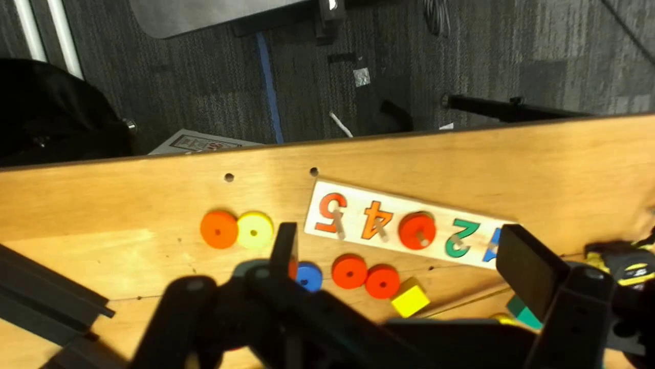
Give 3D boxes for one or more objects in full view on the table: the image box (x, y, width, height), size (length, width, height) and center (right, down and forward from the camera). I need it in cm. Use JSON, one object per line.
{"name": "orange wooden disc", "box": [200, 211, 38, 38], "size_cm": [3.4, 3.4, 1.5], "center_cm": [-10.3, 4.1, 35.9]}
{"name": "orange wooden disc", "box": [398, 213, 39, 37], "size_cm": [3.5, 3.4, 2.6], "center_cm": [8.6, 4.3, 36.7]}

